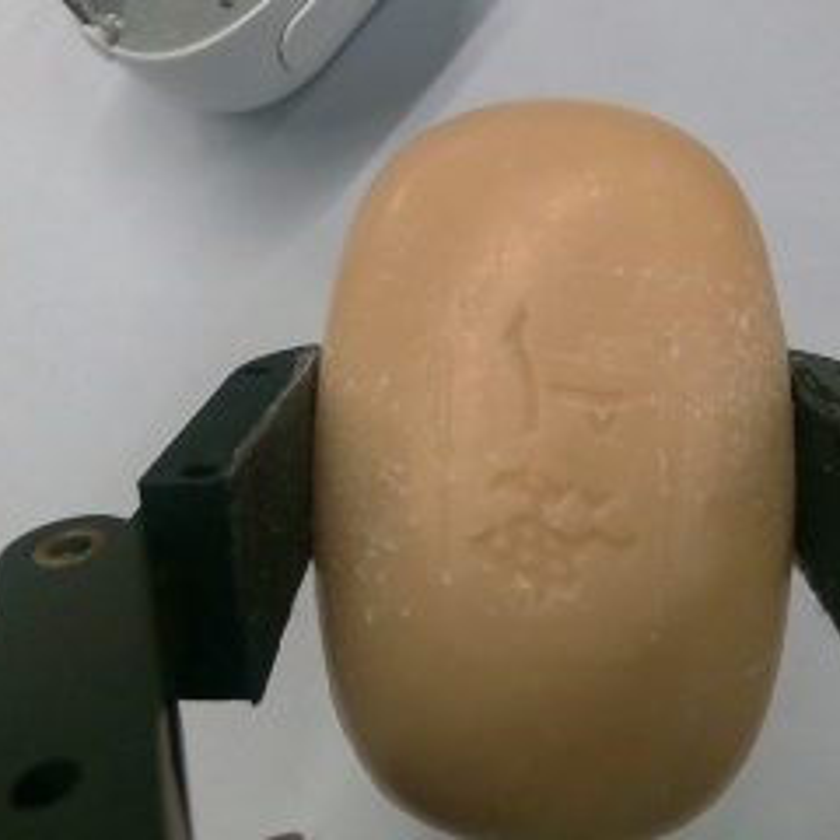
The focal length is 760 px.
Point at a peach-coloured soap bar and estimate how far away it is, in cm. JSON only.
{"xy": [554, 491], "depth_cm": 8.2}
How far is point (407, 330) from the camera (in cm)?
8.8
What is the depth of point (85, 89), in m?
0.252
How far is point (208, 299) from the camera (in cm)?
22.9
